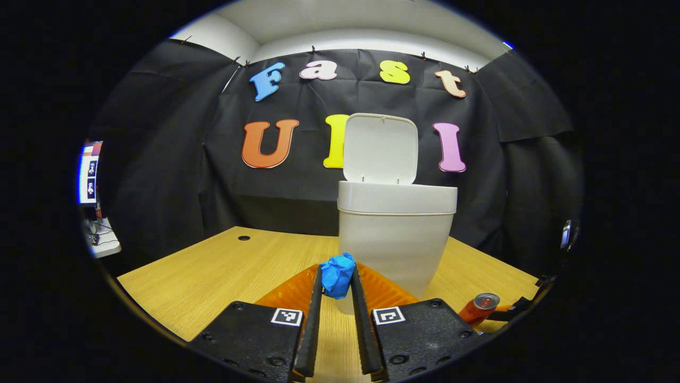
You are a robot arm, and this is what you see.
The vector from the white garbage bin seen at column 396, row 234 to the blue crumpled paper seen at column 338, row 274 has a length of 114 millimeters.
Comparing how far the blue crumpled paper seen at column 338, row 274 and the surface at column 429, row 158 are from the camera, the farther is the surface at column 429, row 158.
The camera is separated from the white garbage bin seen at column 396, row 234 by 208 millimeters.
Seen from the camera, of the surface at column 360, row 157 and the surface at column 465, row 247 the further one is the surface at column 465, row 247.
The estimated depth of the surface at column 424, row 193 from the camera is 197 millimeters.
The estimated distance from the surface at column 465, row 247 to the surface at column 424, row 193 is 570 millimeters.
The vector from the surface at column 449, row 288 to the surface at column 360, row 157 has a length of 426 millimeters.
